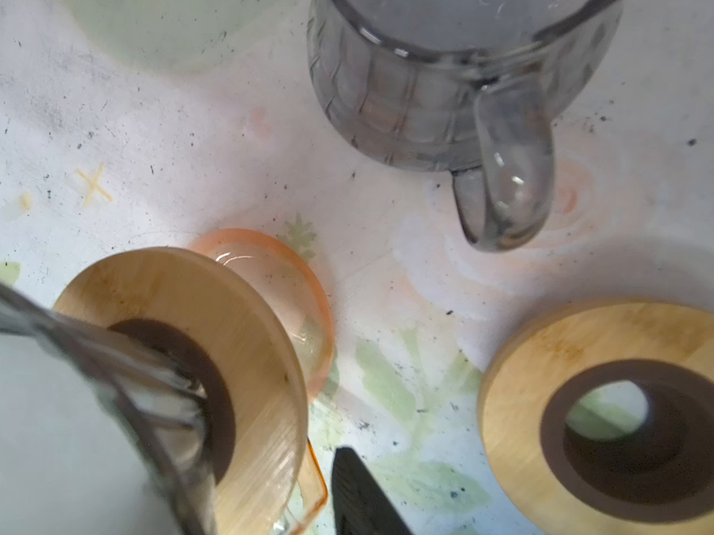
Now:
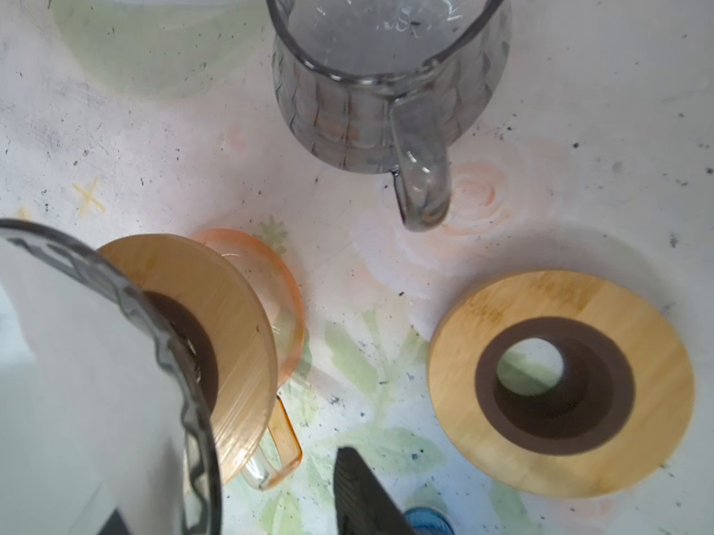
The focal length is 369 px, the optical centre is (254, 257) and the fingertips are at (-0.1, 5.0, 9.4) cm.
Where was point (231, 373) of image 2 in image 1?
[251, 427]
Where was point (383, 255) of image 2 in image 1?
[429, 267]
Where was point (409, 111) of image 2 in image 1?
[504, 102]
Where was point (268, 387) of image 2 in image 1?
[296, 441]
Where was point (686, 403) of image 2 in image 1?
out of view
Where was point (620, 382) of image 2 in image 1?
out of view
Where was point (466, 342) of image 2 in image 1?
[533, 381]
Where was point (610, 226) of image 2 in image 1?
out of view
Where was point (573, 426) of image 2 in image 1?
[662, 490]
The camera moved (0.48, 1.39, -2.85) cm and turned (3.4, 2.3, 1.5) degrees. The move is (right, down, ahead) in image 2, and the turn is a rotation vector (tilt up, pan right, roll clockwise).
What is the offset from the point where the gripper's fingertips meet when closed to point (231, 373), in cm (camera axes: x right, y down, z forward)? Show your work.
In image 1: (251, 427)
Lens distortion: small
With the camera's turn undone = (251, 427) rotated by (-3.4, -2.3, -1.5) degrees = (241, 455)
Disparity in y = 455 - 373 = 82 px
Pixels from centre = 455 - 257 = 198 px
Depth = (focal length * move down - pixels from centre * move ahead) / disparity = (369 * 1.39 - 198 * (-2.85)) / 82 = (512.91 - (-564.3)) / 82 = 1077.21 / 82 = 13.1 cm
Right of the camera: about -0.8 cm
Down from the camera: about 3.9 cm
Offset = (right, down, depth) - fingertips = (-0.8, 3.9, 13.1) - (-0.1, 5.0, 9.4) = (-0.7, -1.1, 3.7) cm
Between the fingers? no
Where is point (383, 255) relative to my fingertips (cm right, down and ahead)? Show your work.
In image 1: (429, 267)
Lens distortion: small
With the camera's turn undone = (429, 267) rotated by (-3.4, -2.3, -1.5) degrees = (412, 284)
Disparity in x = 412 - 383 = 29 px
Pixels from centre = 412 - 254 = 158 px
Depth = (focal length * move right - pixels from centre * move ahead) / disparity = (369 * 0.48 - 158 * (-2.85)) / 29 = (177.12 - (-450.3)) / 29 = 627.42 / 29 = 21.6 cm
Right of the camera = (x - centre x) * depth / focal length = (383 - 254) * 21.6 / 369 = 7.6 cm
Down from the camera = (y - centre y) * depth / focal length = (255 - 257) * 21.6 / 369 = -0.1 cm
Offset = (right, down, depth) - fingertips = (7.6, -0.1, 21.6) - (-0.1, 5.0, 9.4) = (7.7, -5.1, 12.2) cm
Between the fingers? no
